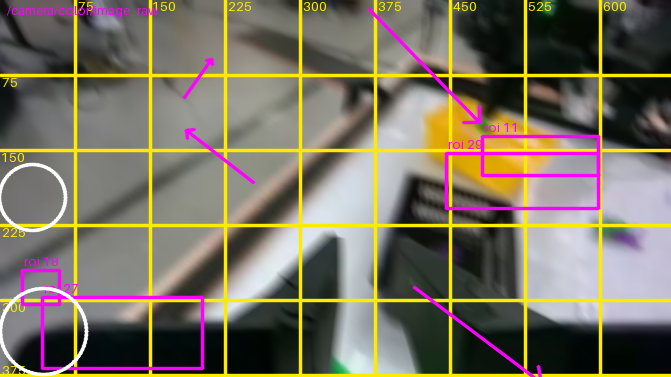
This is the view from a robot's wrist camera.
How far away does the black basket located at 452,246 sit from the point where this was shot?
14.1 inches
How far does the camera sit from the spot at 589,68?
29.7 inches
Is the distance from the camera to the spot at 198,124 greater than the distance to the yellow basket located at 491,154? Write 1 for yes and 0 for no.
1
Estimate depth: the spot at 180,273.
11.8 inches
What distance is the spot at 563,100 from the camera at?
25.4 inches
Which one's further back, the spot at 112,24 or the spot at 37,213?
the spot at 112,24
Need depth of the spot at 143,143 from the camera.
73.2 inches
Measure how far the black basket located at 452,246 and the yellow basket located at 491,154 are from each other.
5.3 inches
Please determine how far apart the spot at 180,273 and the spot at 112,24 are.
129.3 inches
